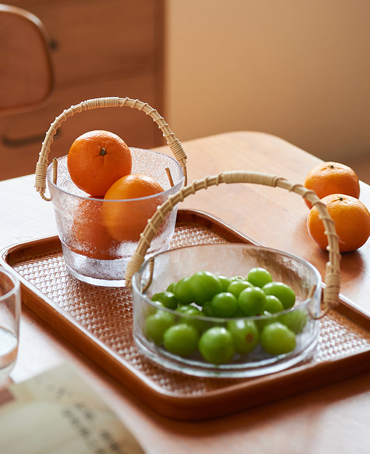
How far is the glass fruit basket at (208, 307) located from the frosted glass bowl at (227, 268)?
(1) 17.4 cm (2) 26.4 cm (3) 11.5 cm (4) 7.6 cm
(3)
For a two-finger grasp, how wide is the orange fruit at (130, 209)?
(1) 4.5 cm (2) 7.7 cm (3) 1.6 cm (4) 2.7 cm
(2)
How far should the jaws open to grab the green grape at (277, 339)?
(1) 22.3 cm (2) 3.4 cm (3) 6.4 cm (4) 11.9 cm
(2)
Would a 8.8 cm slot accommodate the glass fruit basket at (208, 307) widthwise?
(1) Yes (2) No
(2)
